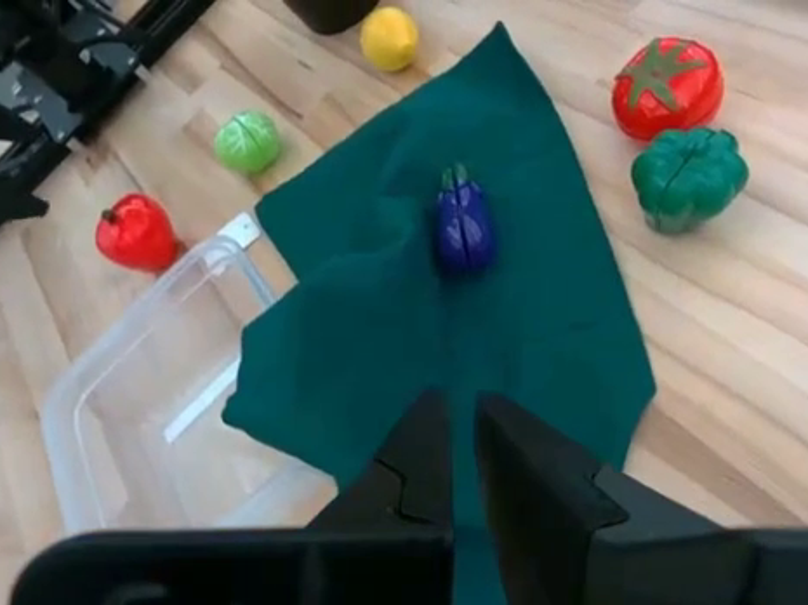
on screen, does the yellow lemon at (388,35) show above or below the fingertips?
above
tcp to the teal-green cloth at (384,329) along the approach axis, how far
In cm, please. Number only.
17.0
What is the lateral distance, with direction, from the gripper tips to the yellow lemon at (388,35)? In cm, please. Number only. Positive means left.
1.7
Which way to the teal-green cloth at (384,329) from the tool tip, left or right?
left
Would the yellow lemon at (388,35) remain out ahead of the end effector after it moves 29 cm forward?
yes
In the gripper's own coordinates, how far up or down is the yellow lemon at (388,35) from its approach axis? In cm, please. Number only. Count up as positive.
10.6
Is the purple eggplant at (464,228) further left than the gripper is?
no
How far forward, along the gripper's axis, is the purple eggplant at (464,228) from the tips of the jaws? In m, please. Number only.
0.223
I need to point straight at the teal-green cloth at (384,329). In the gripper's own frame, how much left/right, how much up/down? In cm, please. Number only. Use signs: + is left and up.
(1.7, -4.9)
